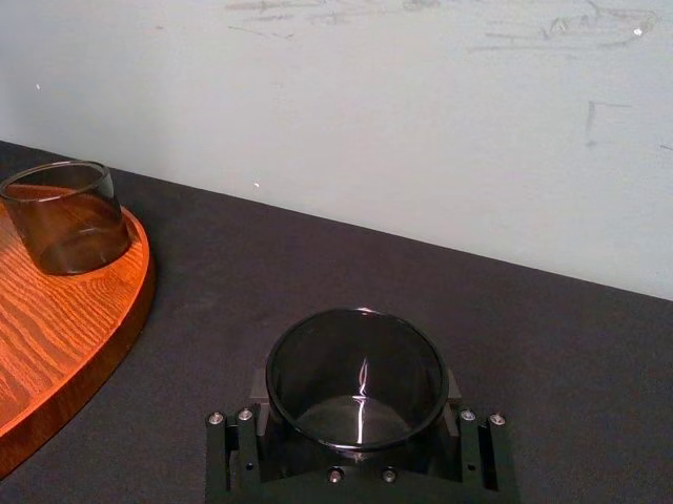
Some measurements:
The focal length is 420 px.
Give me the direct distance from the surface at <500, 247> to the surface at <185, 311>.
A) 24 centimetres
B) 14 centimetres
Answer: A
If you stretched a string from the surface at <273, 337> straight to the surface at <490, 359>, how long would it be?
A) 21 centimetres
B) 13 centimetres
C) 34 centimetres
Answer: B
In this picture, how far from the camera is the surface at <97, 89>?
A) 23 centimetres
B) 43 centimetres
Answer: B
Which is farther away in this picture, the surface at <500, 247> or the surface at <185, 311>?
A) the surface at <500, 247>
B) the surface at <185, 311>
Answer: A
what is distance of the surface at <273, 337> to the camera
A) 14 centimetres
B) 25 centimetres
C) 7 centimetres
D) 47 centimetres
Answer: B
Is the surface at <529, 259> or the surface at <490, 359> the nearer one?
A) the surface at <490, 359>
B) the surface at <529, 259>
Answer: A
